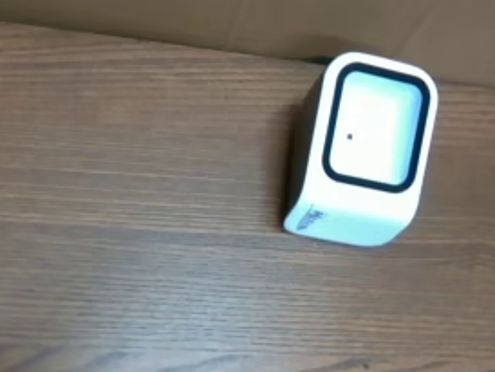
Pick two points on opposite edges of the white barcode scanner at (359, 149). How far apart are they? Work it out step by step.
Real size ≈ 13.8 cm
Opposite edges: (342, 243), (377, 58)
Apparent size = √((377 − 342)² + (243 − 58)²) = 188 px
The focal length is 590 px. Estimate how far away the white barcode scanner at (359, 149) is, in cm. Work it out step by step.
Depth = focal length × real size / apparent size = 590 × 13.8 / 188 = 43.3 cm
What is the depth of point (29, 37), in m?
0.463
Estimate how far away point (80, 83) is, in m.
0.462
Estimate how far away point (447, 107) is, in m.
0.532
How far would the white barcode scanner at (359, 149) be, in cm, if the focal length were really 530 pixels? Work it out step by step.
Depth = focal length × real size / apparent size = 530 × 13.8 / 188 = 38.9 cm
